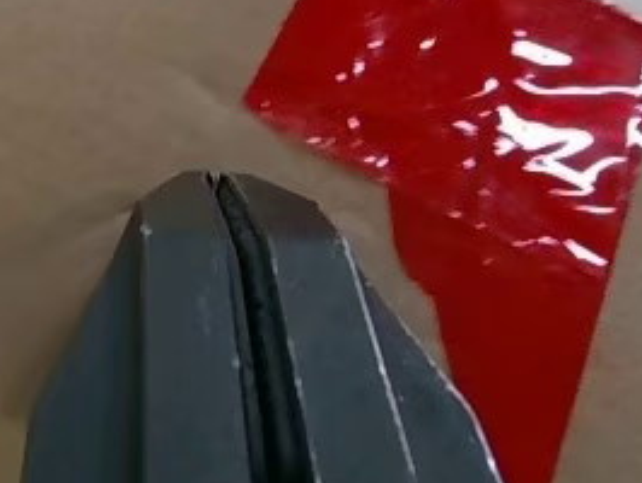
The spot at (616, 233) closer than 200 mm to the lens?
yes

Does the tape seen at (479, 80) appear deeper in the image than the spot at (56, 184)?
yes

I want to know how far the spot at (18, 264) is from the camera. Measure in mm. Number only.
95

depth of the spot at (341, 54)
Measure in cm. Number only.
12.3

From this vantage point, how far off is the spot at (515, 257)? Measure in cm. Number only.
11.2

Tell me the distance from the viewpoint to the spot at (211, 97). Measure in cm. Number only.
11.5

